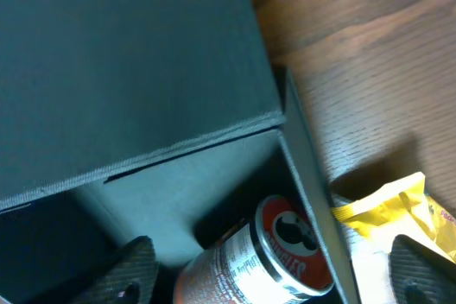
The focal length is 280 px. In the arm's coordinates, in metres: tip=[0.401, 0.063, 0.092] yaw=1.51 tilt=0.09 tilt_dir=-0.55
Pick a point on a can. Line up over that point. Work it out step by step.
Can: pixel (262, 272)
Where the gripper would land: (275, 130)
Error right in the image ≈ -0.005 m
Error up in the image ≈ -0.061 m
Image right, in the arm's axes = (cos(yaw), sin(yaw)) = (cos(1.51), sin(1.51)) = (0.061, 0.998)
Image up, in the arm's axes = (-sin(yaw), cos(yaw)) = (-0.998, 0.061)
Move = error right * image right + error up * image up = -0.005 * (0.061, 0.998) + (-0.061) * (-0.998, 0.061) = (0.061, -0.009) m
New position = tip + move = (0.401, 0.063) + (0.061, -0.009) = (0.462, 0.054) m
Distance to move = sqrt(0.061^2 + (-0.009)^2) = 0.062 m
Lined up before moving (within 0.02 m)? 0.062 >= 0.02, so no
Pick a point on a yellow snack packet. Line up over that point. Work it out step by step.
Yellow snack packet: pixel (397, 211)
Where the gripper would land: (275, 130)
Error right in the image ≈ 0.081 m
Error up in the image ≈ -0.045 m
Image right, in the arm's axes = (cos(yaw), sin(yaw)) = (cos(1.51), sin(1.51)) = (0.061, 0.998)
Image up, in the arm's axes = (-sin(yaw), cos(yaw)) = (-0.998, 0.061)
Move = error right * image right + error up * image up = 0.081 * (0.061, 0.998) + (-0.045) * (-0.998, 0.061) = (0.050, 0.078) m
New position = tip + move = (0.401, 0.063) + (0.050, 0.078) = (0.451, 0.141) m
Distance to move = sqrt(0.050^2 + 0.078^2) = 0.093 m
Lined up before moving (within 0.02 m)? 0.093 >= 0.02, so no
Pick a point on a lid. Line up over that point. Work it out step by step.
Lid: pixel (288, 233)
Where the gripper would land: (275, 130)
Error right in the image ≈ 0.010 m
Error up in the image ≈ -0.053 m
Image right, in the arm's axes = (cos(yaw), sin(yaw)) = (cos(1.51), sin(1.51)) = (0.061, 0.998)
Image up, in the arm's axes = (-sin(yaw), cos(yaw)) = (-0.998, 0.061)
Move = error right * image right + error up * image up = 0.010 * (0.061, 0.998) + (-0.053) * (-0.998, 0.061) = (0.054, 0.007) m
New position = tip + move = (0.401, 0.063) + (0.054, 0.007) = (0.455, 0.070) m
Distance to move = sqrt(0.054^2 + 0.007^2) = 0.054 m
Lined up before moving (within 0.02 m)? 0.054 >= 0.02, so no
